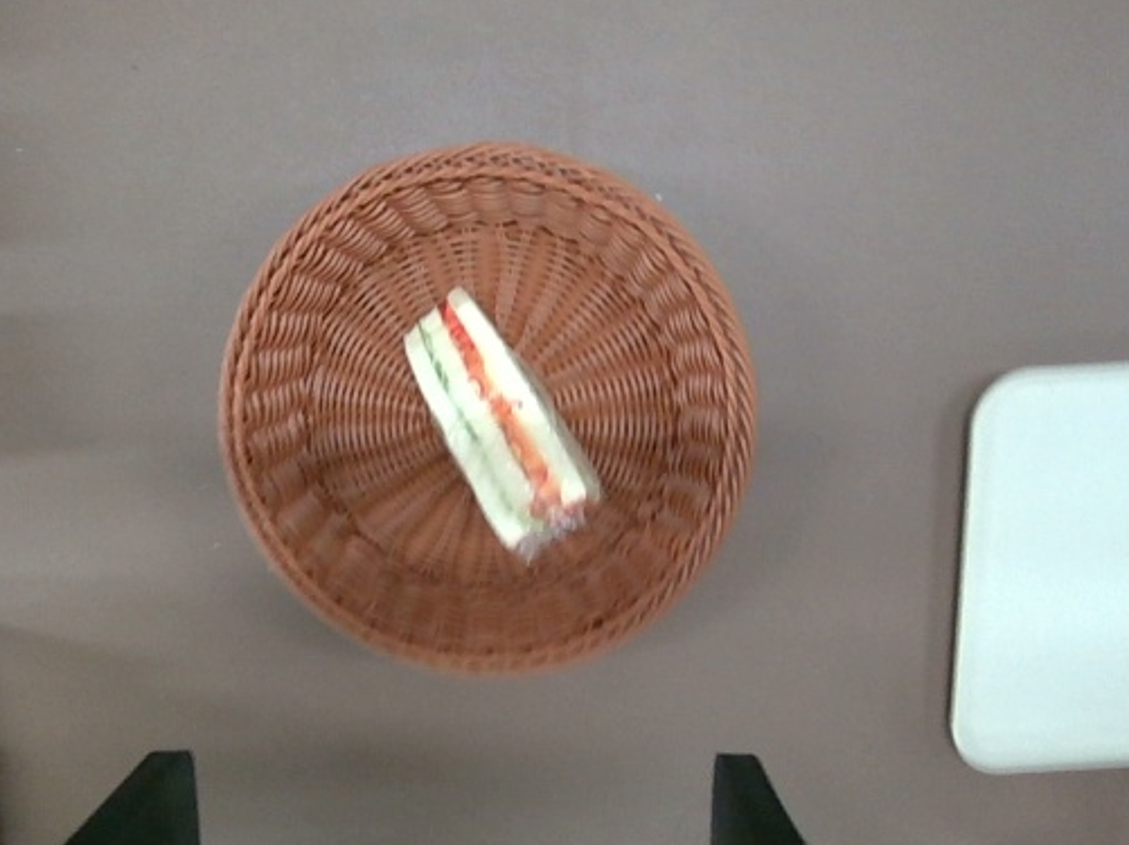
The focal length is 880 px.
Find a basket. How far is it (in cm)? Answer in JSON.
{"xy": [321, 544], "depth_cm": 52.3}
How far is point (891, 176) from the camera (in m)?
0.503
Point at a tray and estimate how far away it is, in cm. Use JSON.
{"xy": [1107, 566], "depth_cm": 55.7}
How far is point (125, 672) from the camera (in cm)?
57.3
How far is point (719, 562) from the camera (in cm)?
55.7
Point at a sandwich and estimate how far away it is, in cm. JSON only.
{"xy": [501, 424], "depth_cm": 43.9}
